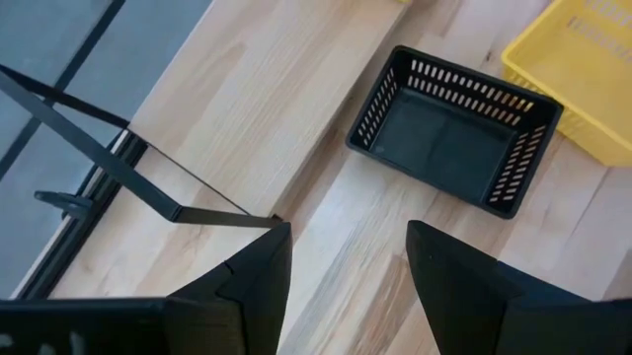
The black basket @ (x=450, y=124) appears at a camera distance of 34 centimeters.
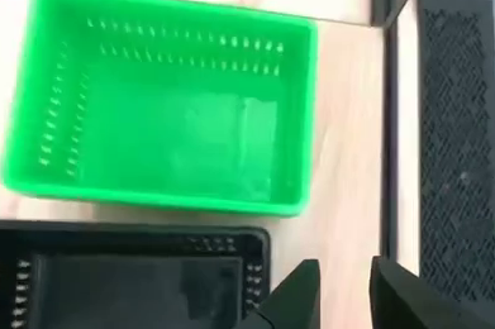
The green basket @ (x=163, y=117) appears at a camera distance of 27 centimeters.
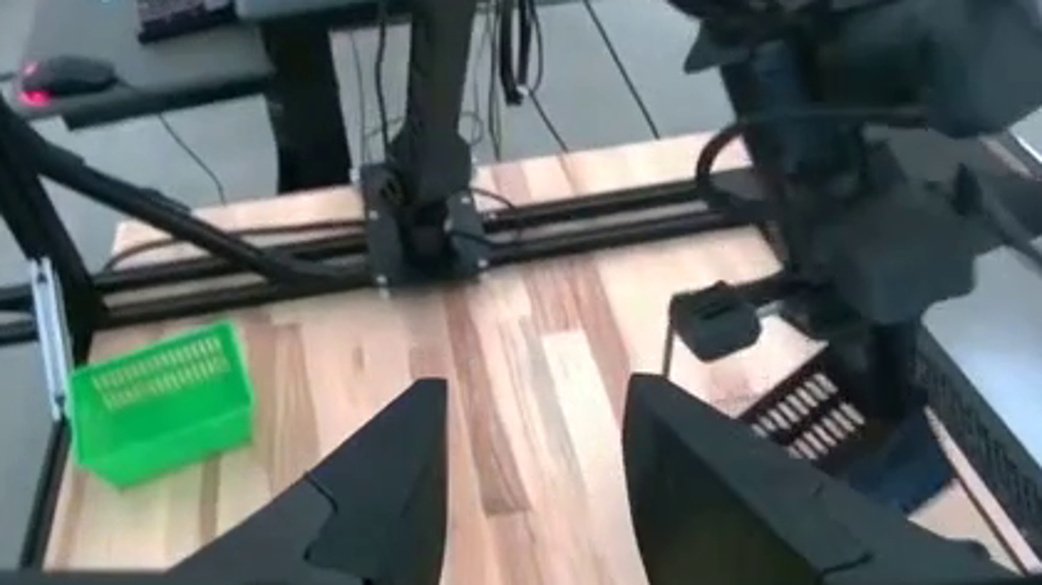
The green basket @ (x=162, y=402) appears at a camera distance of 77 centimeters.
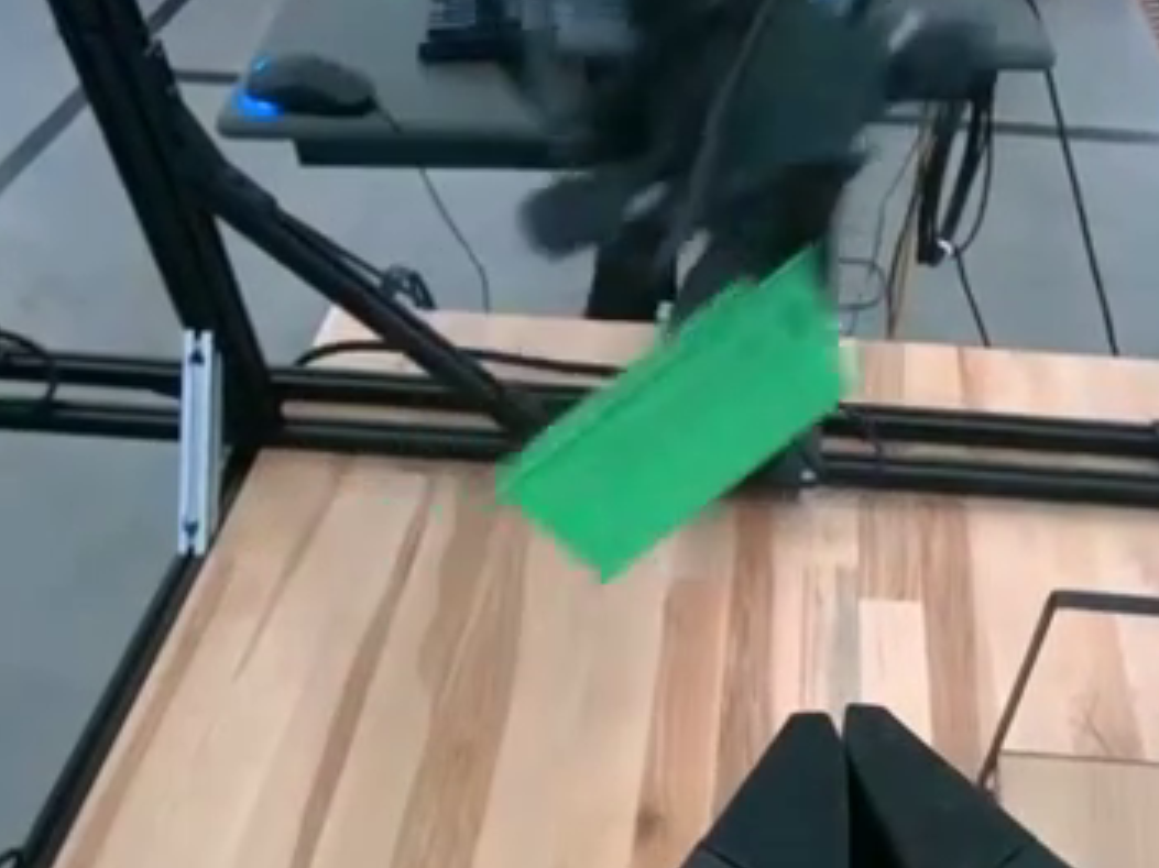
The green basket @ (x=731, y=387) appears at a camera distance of 41 centimeters.
